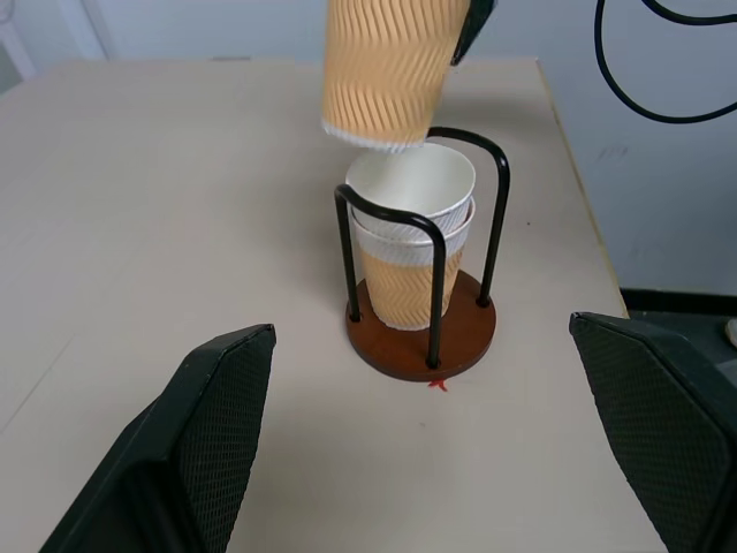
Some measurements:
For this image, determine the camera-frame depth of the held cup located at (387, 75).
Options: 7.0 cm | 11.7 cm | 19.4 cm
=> 19.4 cm
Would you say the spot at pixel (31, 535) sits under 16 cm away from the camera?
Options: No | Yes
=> No
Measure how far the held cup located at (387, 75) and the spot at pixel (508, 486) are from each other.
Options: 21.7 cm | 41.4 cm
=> 21.7 cm
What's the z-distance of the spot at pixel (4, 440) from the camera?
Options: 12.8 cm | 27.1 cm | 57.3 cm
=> 27.1 cm
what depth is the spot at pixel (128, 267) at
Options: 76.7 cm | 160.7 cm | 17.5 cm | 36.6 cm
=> 36.6 cm
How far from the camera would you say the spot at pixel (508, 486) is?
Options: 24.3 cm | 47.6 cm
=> 24.3 cm
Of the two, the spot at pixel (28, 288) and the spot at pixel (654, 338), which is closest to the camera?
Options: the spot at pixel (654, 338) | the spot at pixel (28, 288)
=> the spot at pixel (654, 338)
